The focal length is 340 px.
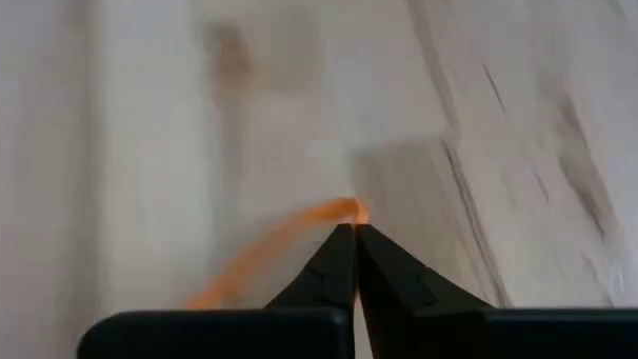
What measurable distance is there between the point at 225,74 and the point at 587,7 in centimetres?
15.1

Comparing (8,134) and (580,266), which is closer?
(580,266)

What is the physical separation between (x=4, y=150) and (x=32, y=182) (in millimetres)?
18

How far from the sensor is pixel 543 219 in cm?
11.6

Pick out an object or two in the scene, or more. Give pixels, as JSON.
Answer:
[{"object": "orange rubber band", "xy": [290, 236]}]

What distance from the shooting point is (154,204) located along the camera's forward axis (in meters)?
0.123

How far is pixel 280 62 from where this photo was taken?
5.30 inches

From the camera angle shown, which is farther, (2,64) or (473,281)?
(2,64)

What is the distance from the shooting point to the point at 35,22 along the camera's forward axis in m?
0.144

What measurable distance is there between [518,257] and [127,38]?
0.171 metres

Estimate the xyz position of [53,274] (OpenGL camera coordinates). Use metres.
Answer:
(-0.091, -0.033, -0.119)

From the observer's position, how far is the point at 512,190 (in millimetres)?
119

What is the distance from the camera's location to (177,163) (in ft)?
0.414

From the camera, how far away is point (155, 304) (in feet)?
0.377

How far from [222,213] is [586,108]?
14.1 centimetres

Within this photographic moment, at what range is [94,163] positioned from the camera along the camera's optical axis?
0.128 metres

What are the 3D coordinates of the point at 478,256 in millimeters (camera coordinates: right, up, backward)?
(54, -26, -114)

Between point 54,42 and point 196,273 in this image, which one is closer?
point 196,273
